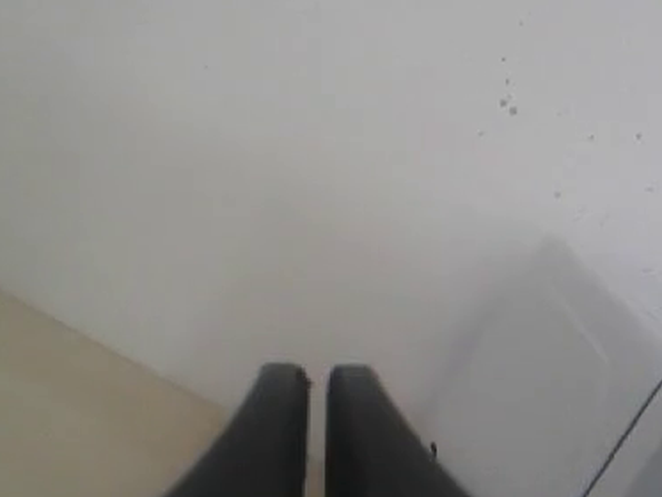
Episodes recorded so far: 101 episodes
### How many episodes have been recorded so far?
101 episodes have been recorded so far.

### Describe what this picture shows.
Two dark gripper fingers point toward a plain whitish surface with small dark specks, with a tan area at the lower left and a pale grey shape at the lower right.

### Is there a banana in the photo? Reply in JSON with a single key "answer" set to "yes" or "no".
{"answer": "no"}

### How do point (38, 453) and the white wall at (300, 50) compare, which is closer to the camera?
Point (38, 453)

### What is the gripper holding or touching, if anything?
Nothing that can be seen

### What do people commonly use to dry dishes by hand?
A dish towel

